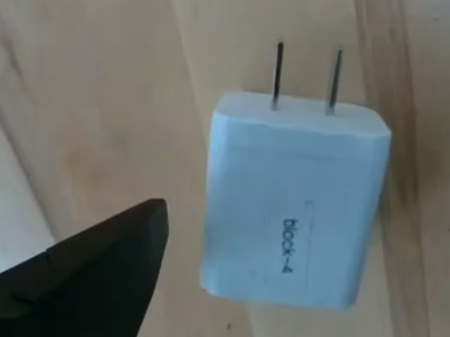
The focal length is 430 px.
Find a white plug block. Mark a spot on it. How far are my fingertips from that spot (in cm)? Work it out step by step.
Where the fingertips would meet: pixel (314, 214), depth ≈ 11.0 cm
White plug block: pixel (294, 201), depth ≈ 9.0 cm
Ahead = object depth - fingertip depth = 9.0 - 11.0 = -2.0 cm
Right of the fingertips ≈ -0.6 cm
Down from the fingertips ≈ -0.6 cm
Distance = sqrt(ahead^2 + right^2 + down^2) = sqrt((-2.0)^2 + (-0.6)^2 + (-0.6)^2) = 2.2 cm
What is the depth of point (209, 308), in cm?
13.3
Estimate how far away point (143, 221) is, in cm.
9.2
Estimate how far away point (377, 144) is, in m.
0.087
